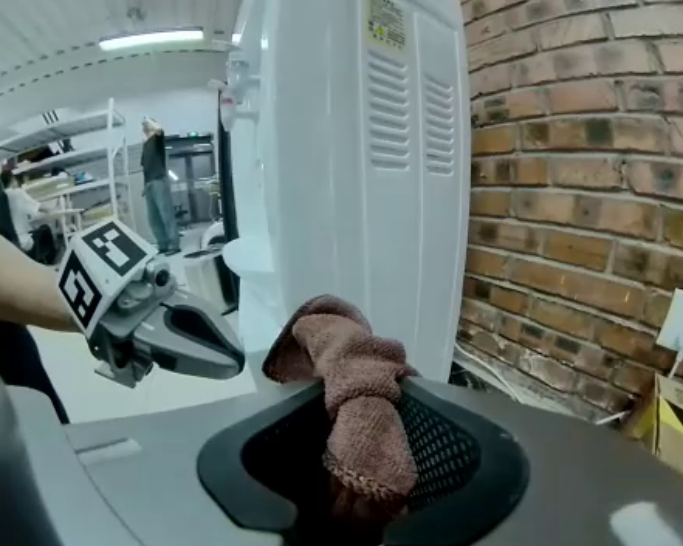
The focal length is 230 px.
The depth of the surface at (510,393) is 15.5in.
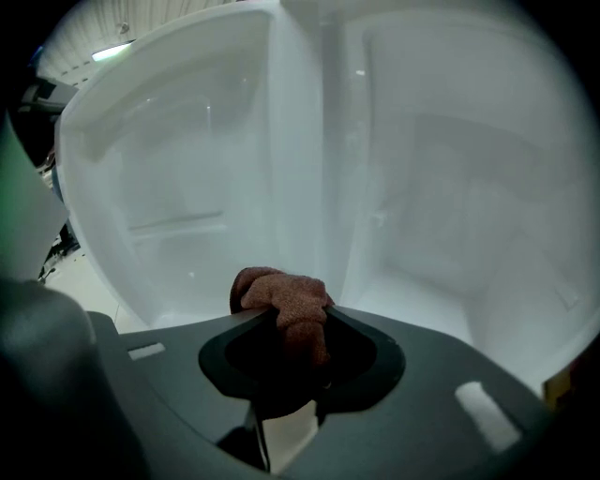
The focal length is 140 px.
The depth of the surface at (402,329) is 2.1in.
